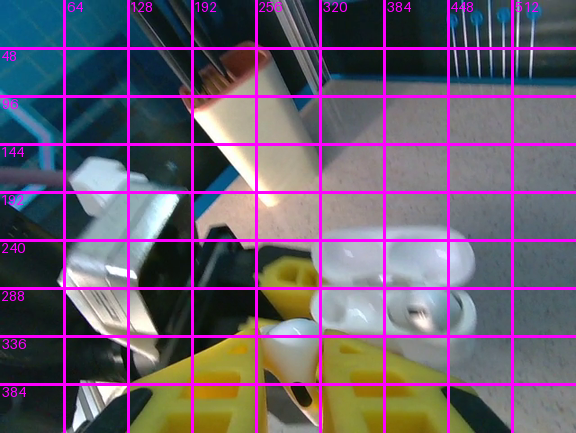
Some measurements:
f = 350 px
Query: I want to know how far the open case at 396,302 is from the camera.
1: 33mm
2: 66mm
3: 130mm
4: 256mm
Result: 3
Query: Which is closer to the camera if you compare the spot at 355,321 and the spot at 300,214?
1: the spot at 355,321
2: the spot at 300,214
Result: 1
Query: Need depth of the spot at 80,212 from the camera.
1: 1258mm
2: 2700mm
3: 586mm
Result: 3
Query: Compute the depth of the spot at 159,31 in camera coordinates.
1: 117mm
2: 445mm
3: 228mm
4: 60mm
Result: 2
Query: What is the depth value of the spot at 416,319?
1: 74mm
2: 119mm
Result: 2
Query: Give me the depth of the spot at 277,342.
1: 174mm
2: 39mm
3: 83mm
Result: 3
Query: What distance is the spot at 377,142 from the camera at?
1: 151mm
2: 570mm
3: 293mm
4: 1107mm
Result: 2
